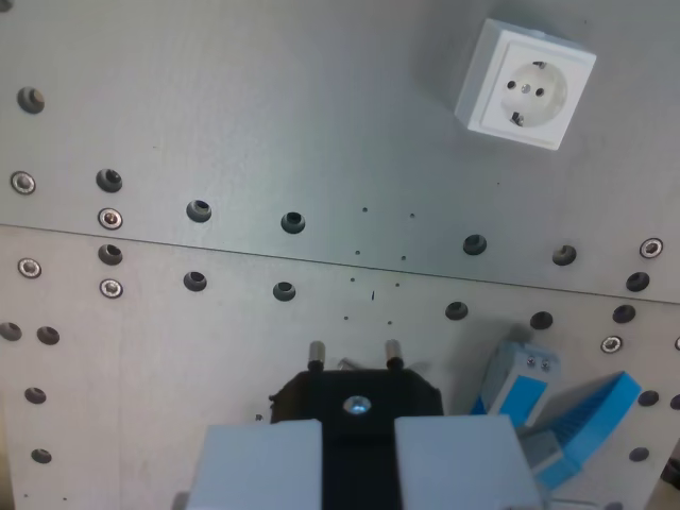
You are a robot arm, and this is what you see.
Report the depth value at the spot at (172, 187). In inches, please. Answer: 18.6in, roughly.
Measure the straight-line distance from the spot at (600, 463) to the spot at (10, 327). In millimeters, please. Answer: roughly 530mm
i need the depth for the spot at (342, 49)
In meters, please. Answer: Its depth is about 0.426m.
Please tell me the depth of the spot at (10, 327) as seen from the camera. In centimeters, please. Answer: 52.8cm.
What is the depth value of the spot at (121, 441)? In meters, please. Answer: About 0.585m.
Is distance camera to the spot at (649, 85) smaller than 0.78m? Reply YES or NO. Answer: YES
